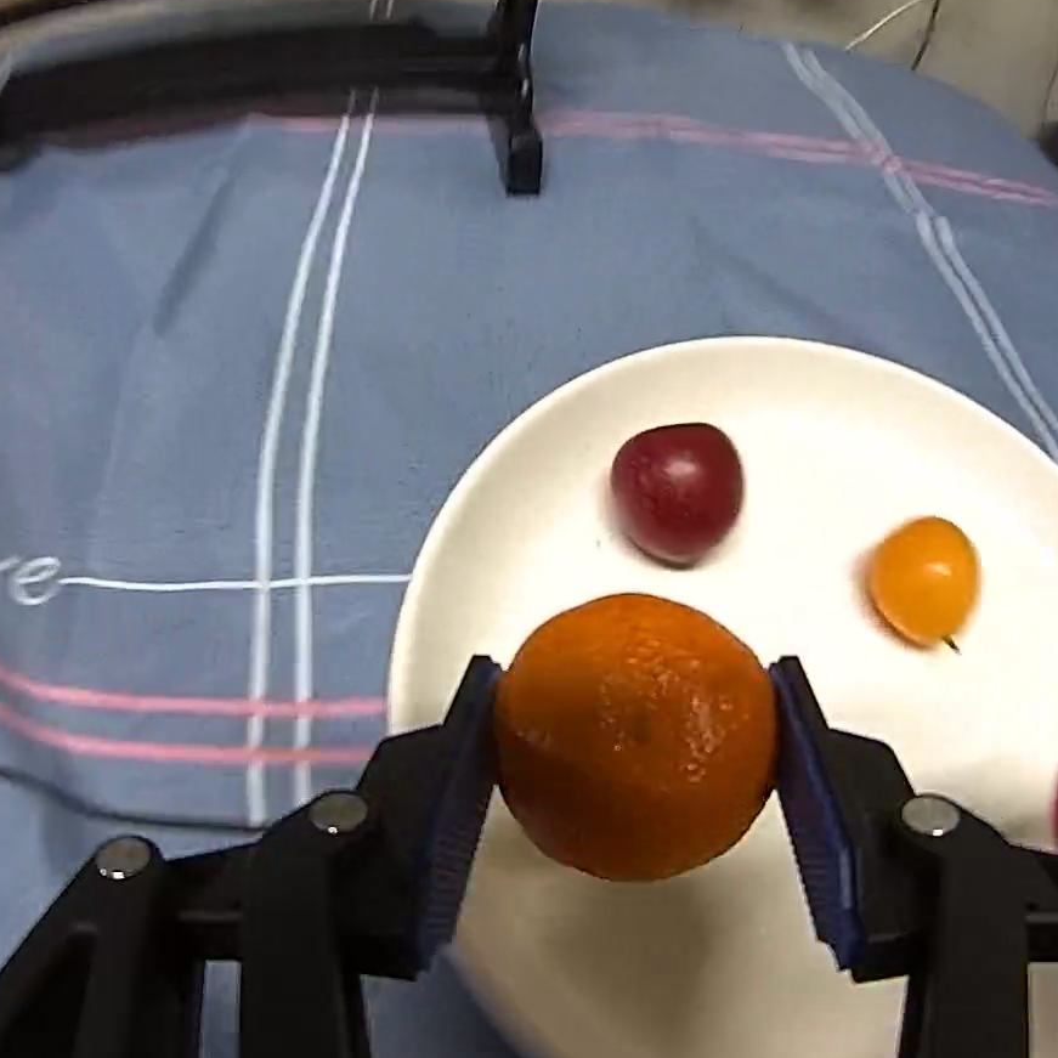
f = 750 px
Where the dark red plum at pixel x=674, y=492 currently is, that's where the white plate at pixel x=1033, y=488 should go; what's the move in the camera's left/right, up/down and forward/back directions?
left: 13.8 centimetres; down: 0.0 centimetres; back: 4.7 centimetres
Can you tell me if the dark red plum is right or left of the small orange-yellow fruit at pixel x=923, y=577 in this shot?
left
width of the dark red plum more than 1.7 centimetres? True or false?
true
